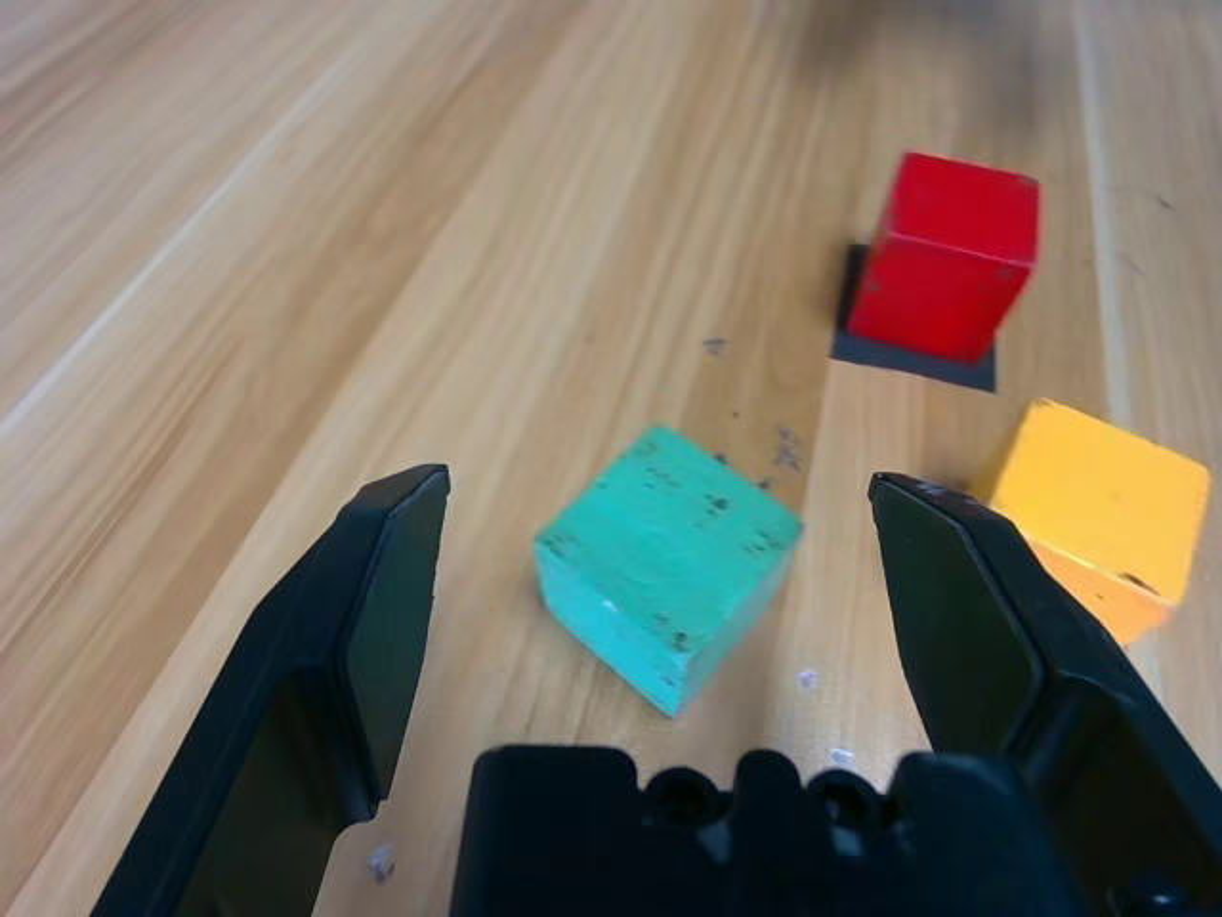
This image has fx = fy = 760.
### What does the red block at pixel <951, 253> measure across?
approximately 4.1cm

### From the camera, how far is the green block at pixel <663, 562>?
approximately 15.0cm

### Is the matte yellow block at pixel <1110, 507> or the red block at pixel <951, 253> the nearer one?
the matte yellow block

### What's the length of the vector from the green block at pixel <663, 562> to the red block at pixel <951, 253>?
approximately 12.5cm

